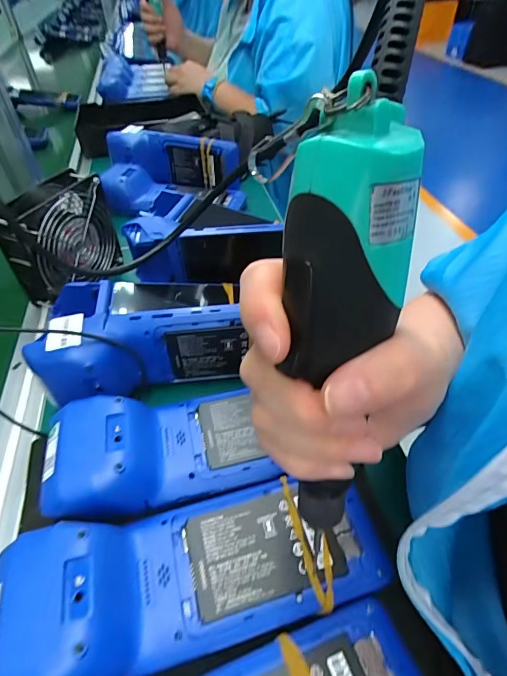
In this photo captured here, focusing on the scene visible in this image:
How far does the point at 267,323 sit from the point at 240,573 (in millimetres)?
182

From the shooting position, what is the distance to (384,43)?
11.3cm

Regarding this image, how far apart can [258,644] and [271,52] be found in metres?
0.925

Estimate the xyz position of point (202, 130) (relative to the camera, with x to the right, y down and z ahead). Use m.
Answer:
(-0.089, -0.361, 0.674)

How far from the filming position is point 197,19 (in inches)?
69.61

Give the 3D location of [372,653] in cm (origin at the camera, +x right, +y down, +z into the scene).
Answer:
(6.5, 17.3, 21.2)

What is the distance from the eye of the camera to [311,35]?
726 millimetres

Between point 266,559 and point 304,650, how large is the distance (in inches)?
1.88

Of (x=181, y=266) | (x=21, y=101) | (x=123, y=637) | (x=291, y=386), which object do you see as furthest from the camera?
(x=21, y=101)

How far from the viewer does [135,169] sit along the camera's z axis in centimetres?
58.3

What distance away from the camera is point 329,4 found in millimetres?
687

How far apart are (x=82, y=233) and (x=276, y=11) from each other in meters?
0.655

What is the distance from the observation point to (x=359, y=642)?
0.215 m

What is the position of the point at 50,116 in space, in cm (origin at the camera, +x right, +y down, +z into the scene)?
(-49.6, -54.2, 94.7)

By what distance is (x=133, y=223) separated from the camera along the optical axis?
41.9 cm

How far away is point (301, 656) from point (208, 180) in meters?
0.585

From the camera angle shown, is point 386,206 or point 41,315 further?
point 41,315

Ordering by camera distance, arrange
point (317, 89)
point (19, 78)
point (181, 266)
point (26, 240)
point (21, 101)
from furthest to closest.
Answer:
point (19, 78), point (21, 101), point (317, 89), point (181, 266), point (26, 240)

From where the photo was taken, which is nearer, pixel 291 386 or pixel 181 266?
pixel 291 386

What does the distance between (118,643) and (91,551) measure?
0.152 feet

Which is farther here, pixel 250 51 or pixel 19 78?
pixel 19 78

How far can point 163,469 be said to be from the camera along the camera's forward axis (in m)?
0.276

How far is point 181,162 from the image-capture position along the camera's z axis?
0.603 m
